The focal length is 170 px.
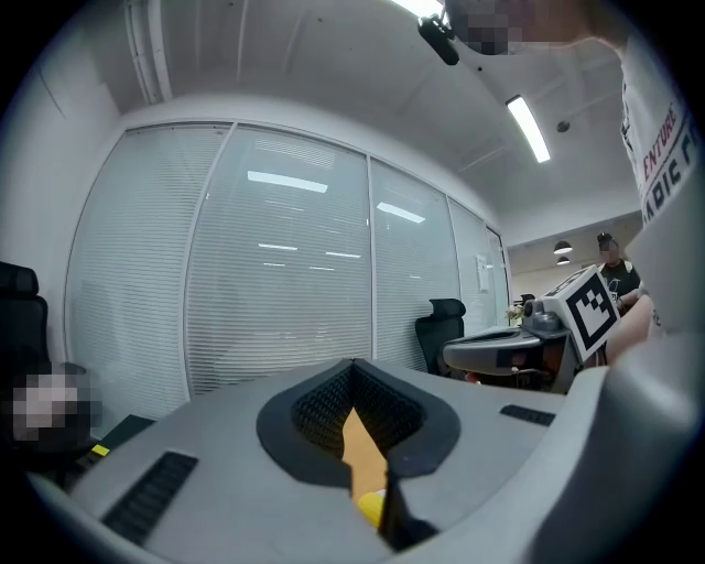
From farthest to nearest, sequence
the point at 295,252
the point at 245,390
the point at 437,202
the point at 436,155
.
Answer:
1. the point at 436,155
2. the point at 437,202
3. the point at 295,252
4. the point at 245,390

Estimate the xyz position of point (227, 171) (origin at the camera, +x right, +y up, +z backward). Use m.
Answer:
(-0.757, 0.663, -0.766)

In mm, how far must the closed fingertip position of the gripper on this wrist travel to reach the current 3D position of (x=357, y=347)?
940

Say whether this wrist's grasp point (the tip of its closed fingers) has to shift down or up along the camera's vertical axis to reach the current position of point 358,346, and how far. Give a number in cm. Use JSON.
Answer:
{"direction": "down", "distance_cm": 35.8}

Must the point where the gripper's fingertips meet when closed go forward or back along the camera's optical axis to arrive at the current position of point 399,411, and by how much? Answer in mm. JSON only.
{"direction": "back", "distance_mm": 46}

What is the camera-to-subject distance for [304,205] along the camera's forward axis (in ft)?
3.13

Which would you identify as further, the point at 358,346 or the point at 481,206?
the point at 481,206

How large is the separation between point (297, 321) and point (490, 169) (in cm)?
409.1

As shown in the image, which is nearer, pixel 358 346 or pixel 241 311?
pixel 241 311

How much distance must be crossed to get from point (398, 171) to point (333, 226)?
95.4 cm

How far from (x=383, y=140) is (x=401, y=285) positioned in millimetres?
1486

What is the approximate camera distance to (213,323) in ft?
2.21

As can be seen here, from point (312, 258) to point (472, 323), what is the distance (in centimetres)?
179.0

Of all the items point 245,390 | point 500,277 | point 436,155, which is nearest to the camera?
point 245,390

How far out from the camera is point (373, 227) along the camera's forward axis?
3.736 ft

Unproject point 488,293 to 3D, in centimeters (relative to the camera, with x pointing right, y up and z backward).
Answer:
(185.5, -18.8, -187.9)

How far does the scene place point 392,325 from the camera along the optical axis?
1097 mm

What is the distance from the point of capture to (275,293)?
0.83 metres

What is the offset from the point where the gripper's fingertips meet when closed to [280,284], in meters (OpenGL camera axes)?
(-0.387, 0.027, -0.733)

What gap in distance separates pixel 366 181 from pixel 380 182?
141 millimetres

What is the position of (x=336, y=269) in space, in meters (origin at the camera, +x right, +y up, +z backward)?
(-0.090, 0.063, -0.988)

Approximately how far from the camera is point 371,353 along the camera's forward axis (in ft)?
3.30

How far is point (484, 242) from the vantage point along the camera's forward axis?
2.03 metres

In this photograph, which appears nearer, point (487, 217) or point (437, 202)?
point (437, 202)

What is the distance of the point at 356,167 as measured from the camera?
1.17 metres

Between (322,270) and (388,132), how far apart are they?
1.74 meters

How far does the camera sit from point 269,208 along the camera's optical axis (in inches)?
33.92
